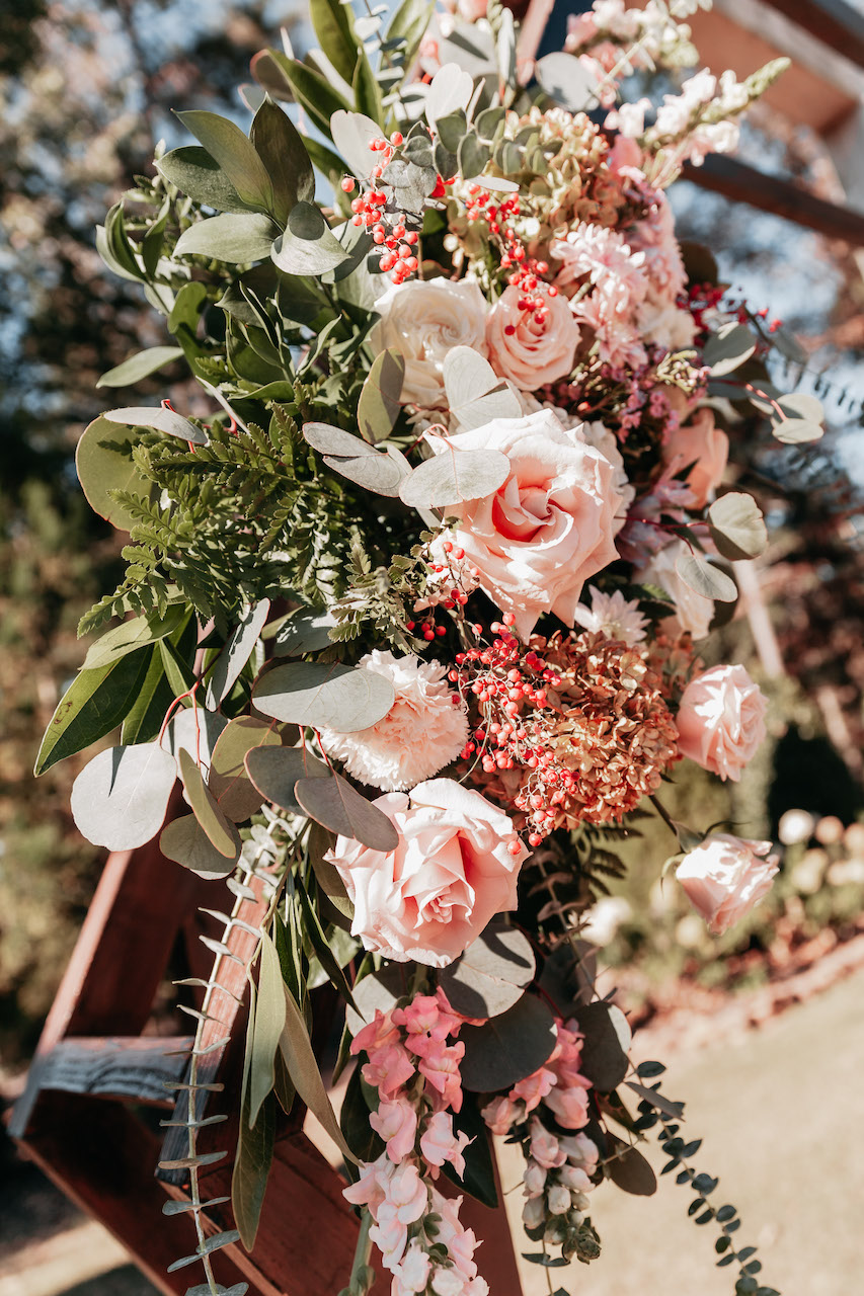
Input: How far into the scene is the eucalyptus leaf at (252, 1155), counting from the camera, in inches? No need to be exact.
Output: 20in from the camera.
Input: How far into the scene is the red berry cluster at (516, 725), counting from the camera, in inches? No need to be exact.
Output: 21in from the camera.
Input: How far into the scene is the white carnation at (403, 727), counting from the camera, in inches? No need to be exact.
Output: 20in from the camera.
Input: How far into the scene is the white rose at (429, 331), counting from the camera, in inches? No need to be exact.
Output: 23in from the camera.
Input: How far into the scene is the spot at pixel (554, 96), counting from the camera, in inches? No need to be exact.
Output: 28in from the camera.
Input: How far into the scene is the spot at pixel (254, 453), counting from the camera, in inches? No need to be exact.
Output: 21in from the camera.
